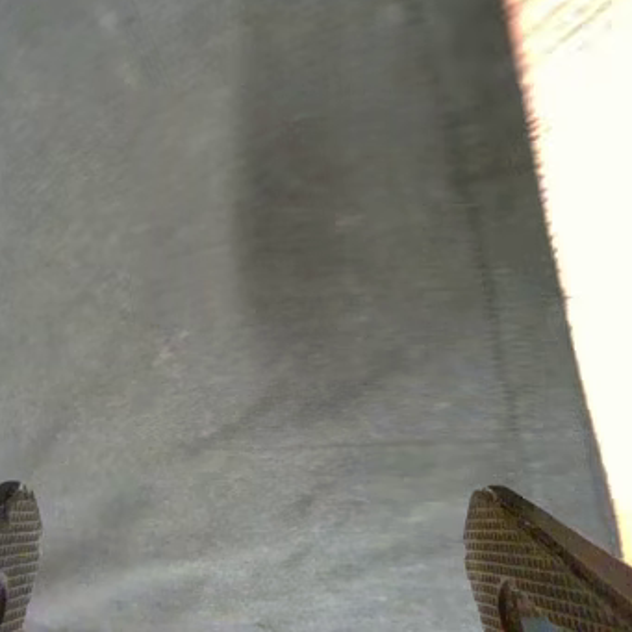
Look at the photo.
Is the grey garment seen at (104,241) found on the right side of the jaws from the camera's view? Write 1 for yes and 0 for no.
0
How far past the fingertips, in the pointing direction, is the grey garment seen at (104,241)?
9.7 centimetres
